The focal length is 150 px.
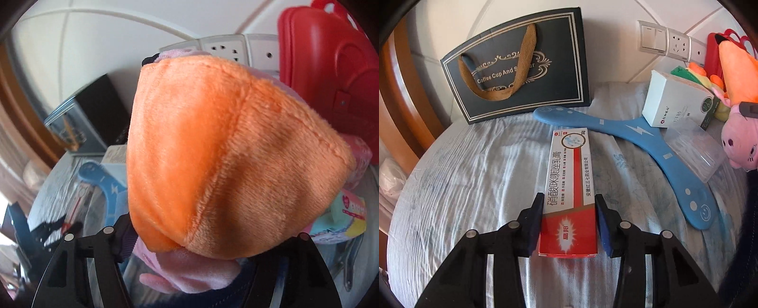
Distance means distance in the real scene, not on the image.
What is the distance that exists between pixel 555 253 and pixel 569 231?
0.017 meters

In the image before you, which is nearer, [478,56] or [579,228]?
[579,228]

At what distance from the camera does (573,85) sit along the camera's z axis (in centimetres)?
21.5

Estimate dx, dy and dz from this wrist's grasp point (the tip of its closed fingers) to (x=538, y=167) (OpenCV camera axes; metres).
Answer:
(-0.031, -0.028, 0.023)

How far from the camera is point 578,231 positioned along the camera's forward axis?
86 mm

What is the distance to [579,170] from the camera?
119mm

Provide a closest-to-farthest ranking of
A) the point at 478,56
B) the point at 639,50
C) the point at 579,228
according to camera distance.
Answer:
1. the point at 579,228
2. the point at 478,56
3. the point at 639,50

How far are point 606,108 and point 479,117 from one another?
0.816 ft

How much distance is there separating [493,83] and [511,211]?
0.217 m

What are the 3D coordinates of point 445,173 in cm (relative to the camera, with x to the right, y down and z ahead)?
(-19.8, 2.2, 17.5)

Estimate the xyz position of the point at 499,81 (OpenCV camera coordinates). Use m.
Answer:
(-0.118, -0.137, 0.206)

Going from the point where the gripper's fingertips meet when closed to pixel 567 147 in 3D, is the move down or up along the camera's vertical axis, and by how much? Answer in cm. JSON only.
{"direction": "up", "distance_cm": 4.6}

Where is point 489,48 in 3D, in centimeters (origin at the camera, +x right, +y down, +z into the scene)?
(-12.8, -18.2, 15.7)

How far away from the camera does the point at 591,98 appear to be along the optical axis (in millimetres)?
247

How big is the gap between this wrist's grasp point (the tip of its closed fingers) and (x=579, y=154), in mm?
42

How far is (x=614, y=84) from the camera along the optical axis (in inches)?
11.61

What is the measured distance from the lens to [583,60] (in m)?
0.180

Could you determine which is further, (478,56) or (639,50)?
(639,50)

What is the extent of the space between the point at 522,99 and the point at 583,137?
15.5cm

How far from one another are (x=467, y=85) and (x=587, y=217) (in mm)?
277

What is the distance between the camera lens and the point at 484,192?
14.3cm

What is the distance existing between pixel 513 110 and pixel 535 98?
48 mm

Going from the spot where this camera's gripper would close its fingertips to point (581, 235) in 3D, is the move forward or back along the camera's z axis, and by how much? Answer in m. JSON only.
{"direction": "back", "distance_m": 0.047}

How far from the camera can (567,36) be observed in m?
0.154

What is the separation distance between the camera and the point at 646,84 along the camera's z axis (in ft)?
0.904

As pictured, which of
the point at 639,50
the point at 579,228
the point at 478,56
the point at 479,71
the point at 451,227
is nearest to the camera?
the point at 579,228

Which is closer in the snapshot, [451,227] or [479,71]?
[451,227]
